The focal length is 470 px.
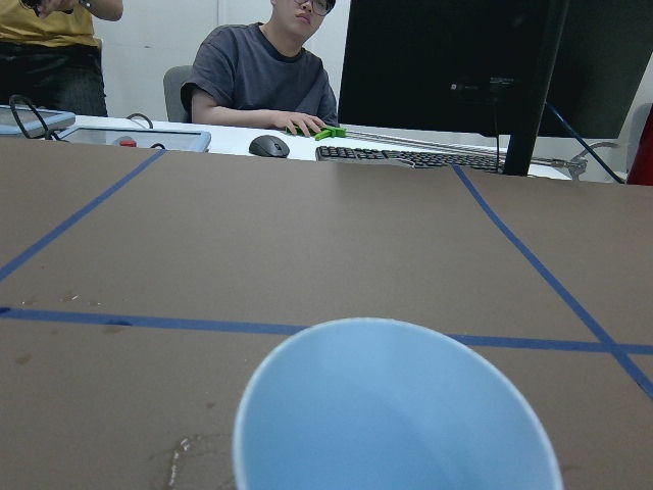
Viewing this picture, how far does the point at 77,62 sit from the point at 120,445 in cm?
171.5

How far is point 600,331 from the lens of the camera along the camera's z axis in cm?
31.1

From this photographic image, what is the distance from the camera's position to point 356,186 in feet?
1.828

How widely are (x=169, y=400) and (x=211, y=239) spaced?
0.188m

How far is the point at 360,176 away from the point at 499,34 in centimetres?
33.5

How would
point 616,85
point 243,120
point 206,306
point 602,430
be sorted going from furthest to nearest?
point 243,120
point 616,85
point 206,306
point 602,430

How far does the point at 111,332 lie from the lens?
27.1 centimetres

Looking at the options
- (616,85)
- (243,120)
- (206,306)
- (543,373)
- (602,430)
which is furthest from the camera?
(243,120)

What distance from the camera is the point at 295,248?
15.40 inches

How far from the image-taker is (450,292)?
34.3 cm

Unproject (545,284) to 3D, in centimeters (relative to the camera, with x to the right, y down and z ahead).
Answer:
(17.0, 3.2, 36.6)

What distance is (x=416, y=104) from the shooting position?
0.739 meters

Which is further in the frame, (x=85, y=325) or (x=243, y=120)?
(x=243, y=120)

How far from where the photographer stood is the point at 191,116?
1.416m

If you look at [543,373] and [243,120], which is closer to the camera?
[543,373]

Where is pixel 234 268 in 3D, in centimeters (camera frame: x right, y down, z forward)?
(-6.9, 1.9, 35.2)

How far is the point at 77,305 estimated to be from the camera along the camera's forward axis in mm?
292

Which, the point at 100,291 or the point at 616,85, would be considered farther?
the point at 616,85

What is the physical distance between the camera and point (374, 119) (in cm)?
74.0

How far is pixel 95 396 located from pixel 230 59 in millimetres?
1290

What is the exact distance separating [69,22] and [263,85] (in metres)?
0.733

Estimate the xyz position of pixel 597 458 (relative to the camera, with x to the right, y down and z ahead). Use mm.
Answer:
(123, 98, 213)

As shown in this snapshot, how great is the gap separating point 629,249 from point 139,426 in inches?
17.46
